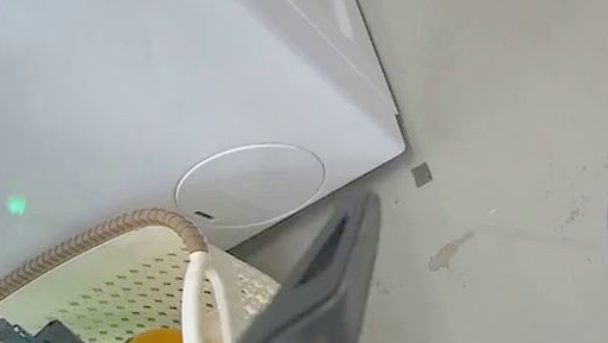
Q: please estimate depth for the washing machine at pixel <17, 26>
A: Its depth is about 33.9 centimetres.
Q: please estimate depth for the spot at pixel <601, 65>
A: Its depth is about 45.5 centimetres.
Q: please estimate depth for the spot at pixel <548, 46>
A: Its depth is about 49.4 centimetres.
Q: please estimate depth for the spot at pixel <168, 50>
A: Its depth is about 36.7 centimetres.
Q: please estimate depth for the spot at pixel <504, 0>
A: Its depth is about 54.1 centimetres.
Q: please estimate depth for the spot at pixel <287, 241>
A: Its depth is about 56.6 centimetres.
